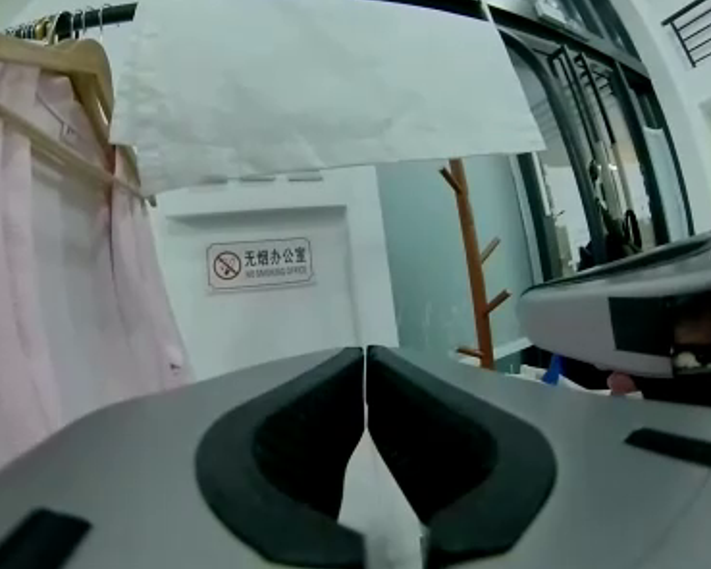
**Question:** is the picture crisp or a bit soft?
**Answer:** a bit soft and blurry

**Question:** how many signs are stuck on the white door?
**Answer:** there's just one sign on the door.

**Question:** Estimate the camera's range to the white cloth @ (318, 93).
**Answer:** Approximately 28.4cm

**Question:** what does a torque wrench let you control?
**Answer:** how tightly a bolt is turned

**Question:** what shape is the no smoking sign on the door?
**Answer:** it's a wide rectangle with slightly rounded corners.

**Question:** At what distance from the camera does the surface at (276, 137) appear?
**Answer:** Approximately 27.9cm

